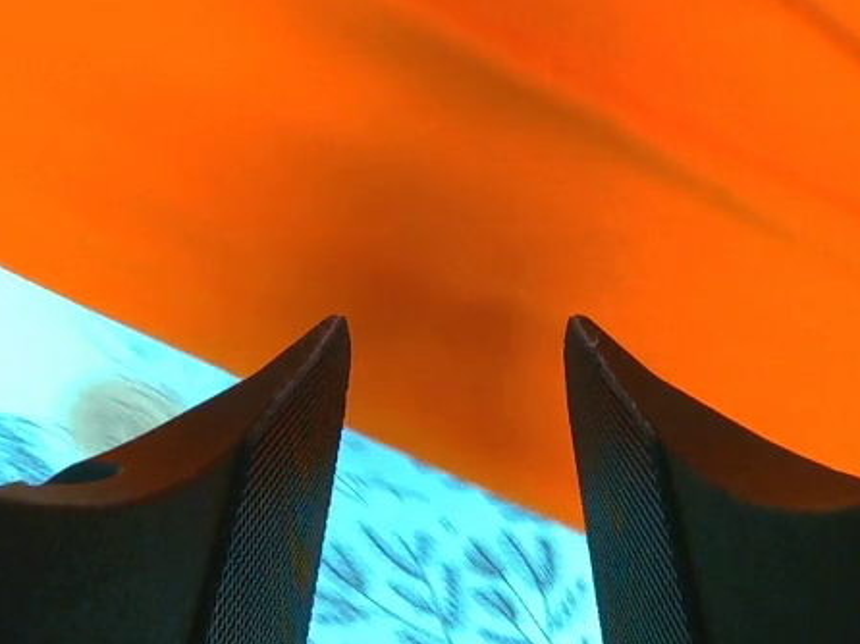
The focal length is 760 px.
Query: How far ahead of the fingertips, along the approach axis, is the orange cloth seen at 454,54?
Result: Looks like 5.7 cm.
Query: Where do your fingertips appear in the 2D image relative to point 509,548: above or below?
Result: In the 2D image, the fingertips are above point 509,548.
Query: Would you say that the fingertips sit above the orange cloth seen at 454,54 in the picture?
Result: No.
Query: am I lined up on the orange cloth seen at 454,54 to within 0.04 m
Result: yes
